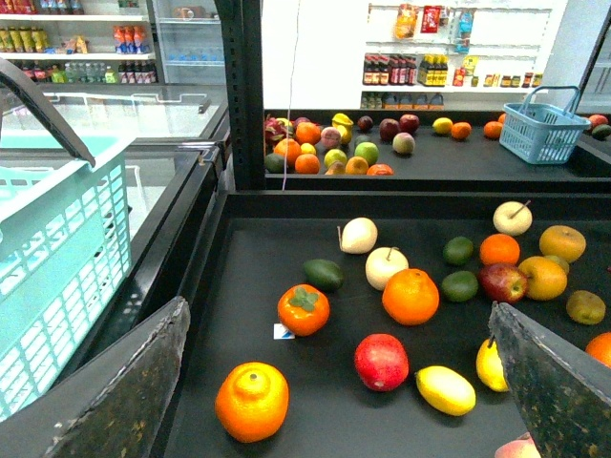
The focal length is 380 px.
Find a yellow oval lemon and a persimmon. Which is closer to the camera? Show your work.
Yellow oval lemon: pixel (445, 389), depth ~ 53.0 cm
Persimmon: pixel (302, 310), depth ~ 63.2 cm
Compare the depths: 53.0 < 63.2
Answer: yellow oval lemon
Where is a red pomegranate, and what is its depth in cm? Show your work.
Position in the image: (380, 360)
Edges: (381, 334), (381, 391)
Apparent size = 391 - 334 = 57 px
Physical size ~ 8.0 cm
Depth = focal length * physical size / apparent size = 380 * 8.0 / 57 = 53.3 cm
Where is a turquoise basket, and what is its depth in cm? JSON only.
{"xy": [56, 258], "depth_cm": 36.1}
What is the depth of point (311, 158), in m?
1.259
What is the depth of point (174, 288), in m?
0.631
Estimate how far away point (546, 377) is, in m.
0.080
